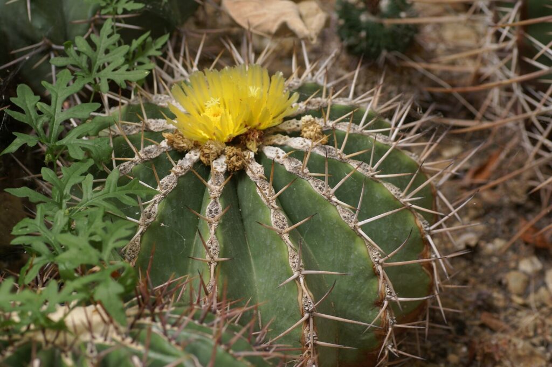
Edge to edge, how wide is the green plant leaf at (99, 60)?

Around 3.9 centimeters across.

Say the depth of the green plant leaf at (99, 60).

Somewhere near 38.9 centimeters.

